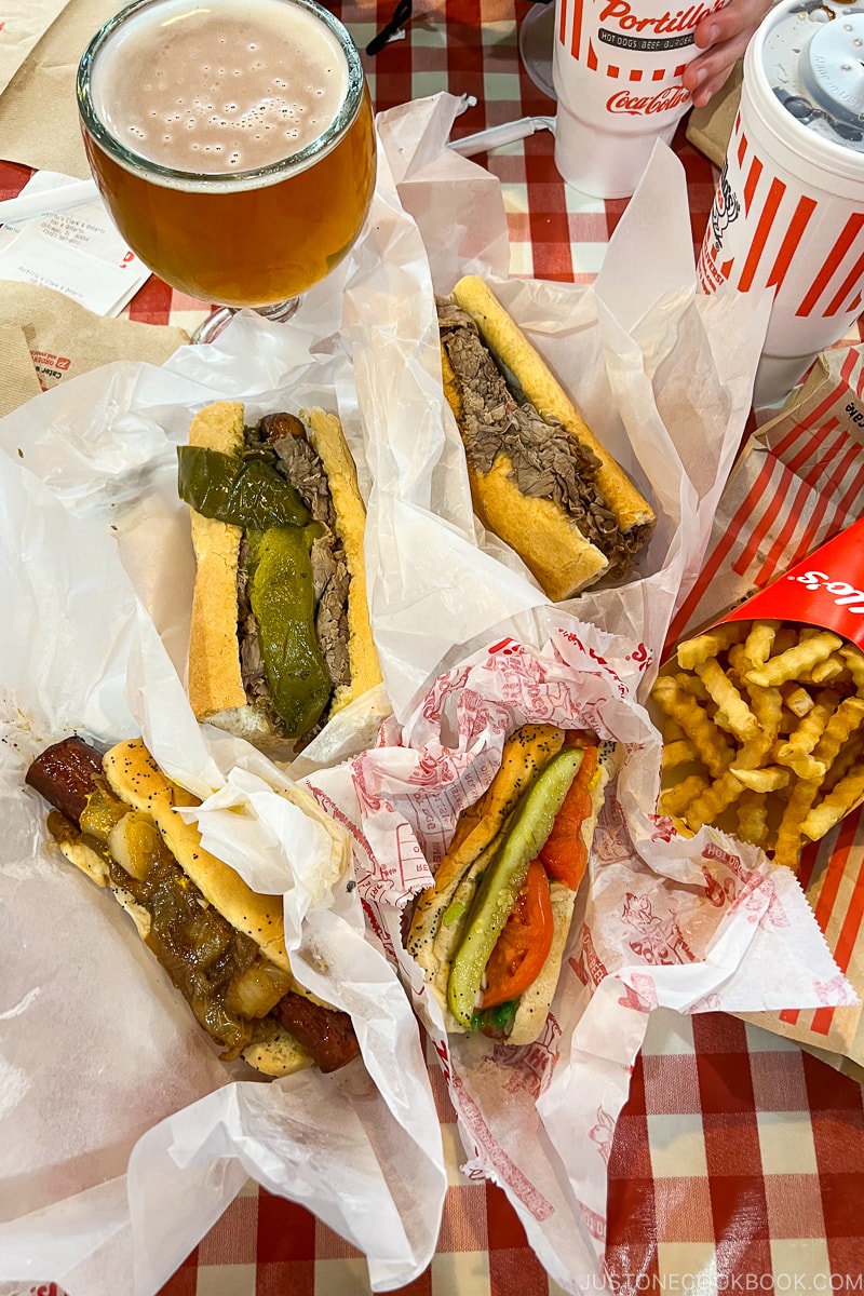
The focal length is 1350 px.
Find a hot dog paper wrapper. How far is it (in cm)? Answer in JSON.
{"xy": [615, 931], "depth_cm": 59.3}
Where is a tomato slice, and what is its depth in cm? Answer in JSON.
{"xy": [521, 941], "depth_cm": 57.6}
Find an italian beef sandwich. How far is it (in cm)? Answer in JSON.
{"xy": [277, 571], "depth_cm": 65.2}
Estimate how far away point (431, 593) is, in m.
0.607
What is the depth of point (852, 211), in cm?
58.7
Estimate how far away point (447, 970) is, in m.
0.573
